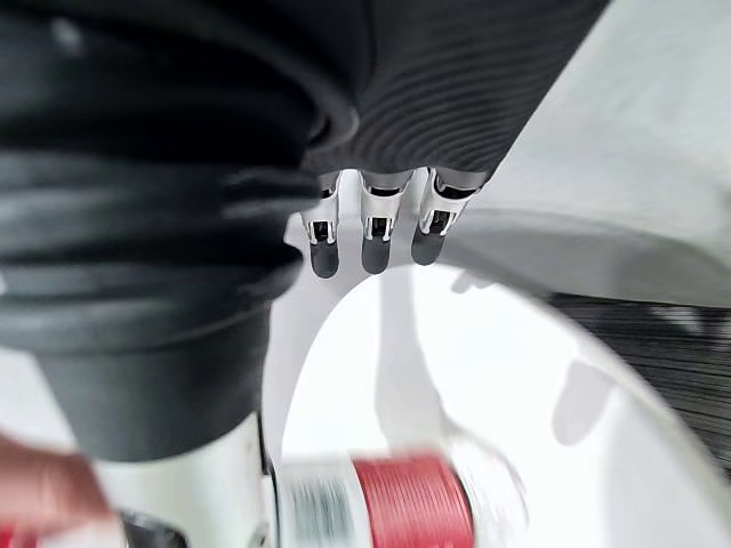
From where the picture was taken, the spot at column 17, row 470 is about 109 mm away.
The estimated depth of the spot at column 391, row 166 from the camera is 84 mm.
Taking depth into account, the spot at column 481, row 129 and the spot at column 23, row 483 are 169 mm apart.
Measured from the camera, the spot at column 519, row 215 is 226 mm away.
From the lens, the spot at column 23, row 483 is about 107 mm away.
